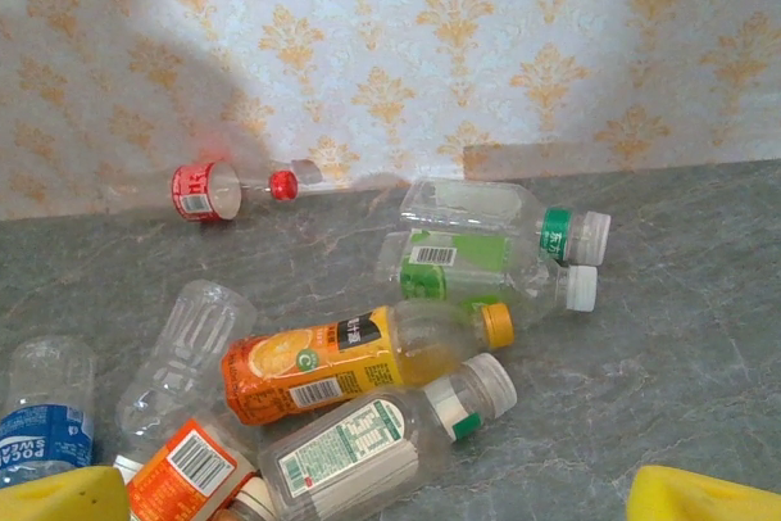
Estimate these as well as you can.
**Question:** From the wrist camera's view, which side of the blue-labelled bottle at (37, 427) faces away from the gripper: right or left?
**Answer:** left

**Question:** Approaching the blue-labelled bottle at (37, 427) to sweep it apart from the orange juice bottle at (345, 363): come at it from the left or right, in camera terms?
**Answer:** right

